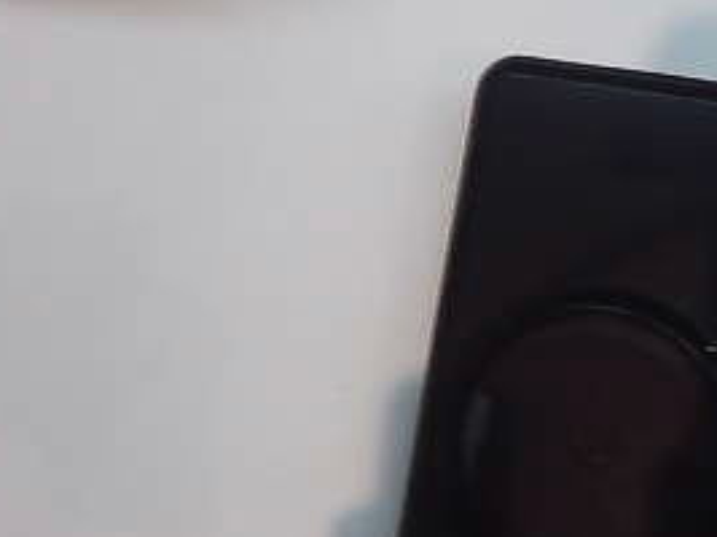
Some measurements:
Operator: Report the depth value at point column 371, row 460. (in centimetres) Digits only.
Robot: 25.0
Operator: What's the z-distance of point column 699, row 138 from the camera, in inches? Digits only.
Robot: 8.5
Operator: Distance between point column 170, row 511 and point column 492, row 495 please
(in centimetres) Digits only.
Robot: 7.8
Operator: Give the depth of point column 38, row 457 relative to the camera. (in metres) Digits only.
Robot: 0.276
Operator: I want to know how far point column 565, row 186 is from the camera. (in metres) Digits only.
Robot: 0.223
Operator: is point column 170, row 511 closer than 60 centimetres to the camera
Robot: Yes
